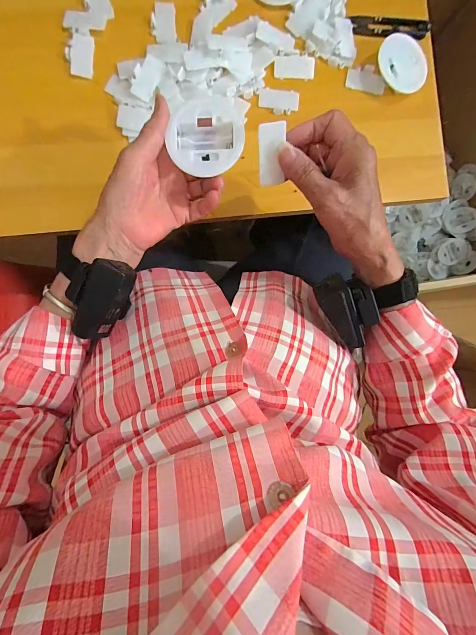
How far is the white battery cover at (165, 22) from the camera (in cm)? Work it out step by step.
Edges: (162, 2), (165, 43)
Real size ≈ 4.8 cm
Size in the image = √((165 − 162)² + (43 − 2)²) = 41 px
Focal length ≈ 290 px
Depth = focal length × real size / size in the image = 290 × 4.8 / 41 = 34.0 cm
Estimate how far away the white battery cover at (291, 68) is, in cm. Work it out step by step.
Edges: (273, 65), (315, 67)
Real size ≈ 4.9 cm
Size in the image = √((315 − 273)² + (67 − 65)²) = 42 px
Depth = focal length × real size / size in the image = 290 × 4.9 / 42 = 33.8 cm
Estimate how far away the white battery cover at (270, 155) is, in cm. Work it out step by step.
Edges: (272, 121), (272, 185)
Real size ≈ 5.4 cm
Size in the image = 185 − 121 = 64 px
Depth = focal length × real size / size in the image = 290 × 5.4 / 64 = 24.5 cm
